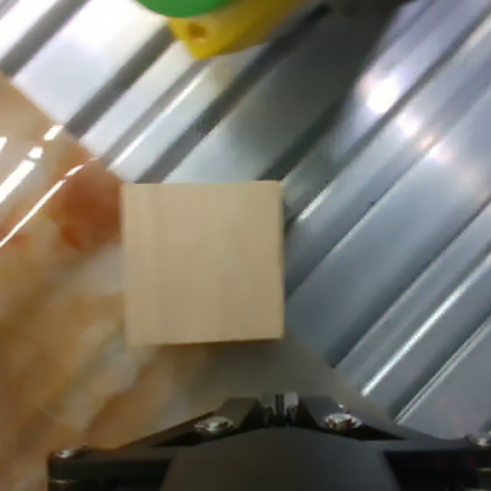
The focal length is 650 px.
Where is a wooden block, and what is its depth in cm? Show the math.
Position in the image: (201, 227)
Endpoints: (202, 184), (204, 342)
Span in the image = √((204 - 202)² + (342 - 184)²) = 158 px
Actual span ≈ 5.8 cm
Depth = focal length × actual span / span in the image = 650 × 5.8 / 158 = 23.9 cm
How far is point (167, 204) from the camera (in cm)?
23.9
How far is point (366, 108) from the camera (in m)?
0.305
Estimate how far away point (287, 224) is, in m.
0.304
